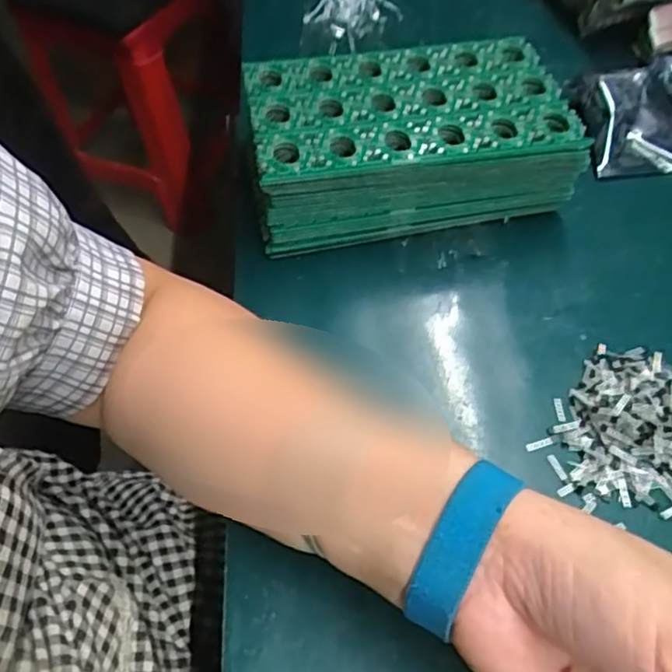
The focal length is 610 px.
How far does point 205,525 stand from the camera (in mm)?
424

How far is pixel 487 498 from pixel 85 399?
19.7 cm

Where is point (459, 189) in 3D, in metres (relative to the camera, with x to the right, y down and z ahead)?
(0.081, -0.096, 0.402)

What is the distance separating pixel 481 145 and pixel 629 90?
0.230m

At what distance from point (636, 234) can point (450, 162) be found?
15.3cm

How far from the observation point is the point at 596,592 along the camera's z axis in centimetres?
18.5

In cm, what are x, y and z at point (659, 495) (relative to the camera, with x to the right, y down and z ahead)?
(16.4, 8.1, 31.1)

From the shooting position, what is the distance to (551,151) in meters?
0.393

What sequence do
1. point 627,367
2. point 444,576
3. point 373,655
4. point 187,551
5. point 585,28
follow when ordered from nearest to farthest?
point 444,576 → point 373,655 → point 627,367 → point 187,551 → point 585,28

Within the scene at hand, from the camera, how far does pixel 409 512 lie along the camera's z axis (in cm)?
22.2

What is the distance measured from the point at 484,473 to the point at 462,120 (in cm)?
26.1

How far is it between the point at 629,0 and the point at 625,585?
0.609 metres

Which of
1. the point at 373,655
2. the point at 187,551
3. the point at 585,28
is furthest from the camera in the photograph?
the point at 585,28

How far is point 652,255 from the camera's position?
418 mm

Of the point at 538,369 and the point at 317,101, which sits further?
the point at 317,101

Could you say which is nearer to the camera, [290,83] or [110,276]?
[110,276]

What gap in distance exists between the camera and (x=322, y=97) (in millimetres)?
412

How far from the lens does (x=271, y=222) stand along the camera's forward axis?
387 mm

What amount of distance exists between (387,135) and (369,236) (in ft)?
0.215

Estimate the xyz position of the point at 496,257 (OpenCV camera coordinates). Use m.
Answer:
(0.108, -0.052, 0.411)

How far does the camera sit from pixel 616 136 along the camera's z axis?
1.583 feet

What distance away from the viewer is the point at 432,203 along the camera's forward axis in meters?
0.405

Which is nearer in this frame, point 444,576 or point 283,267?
point 444,576
